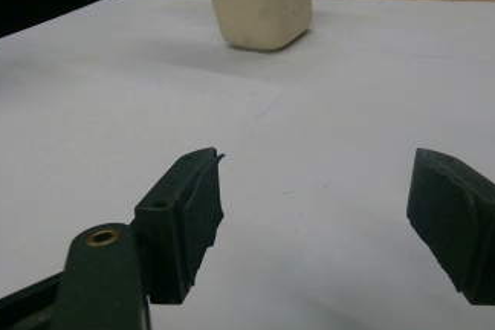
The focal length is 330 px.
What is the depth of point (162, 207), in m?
0.07
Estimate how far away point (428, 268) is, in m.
0.14
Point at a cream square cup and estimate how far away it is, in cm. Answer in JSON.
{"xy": [262, 11], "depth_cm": 29.4}
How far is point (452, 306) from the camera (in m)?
0.12
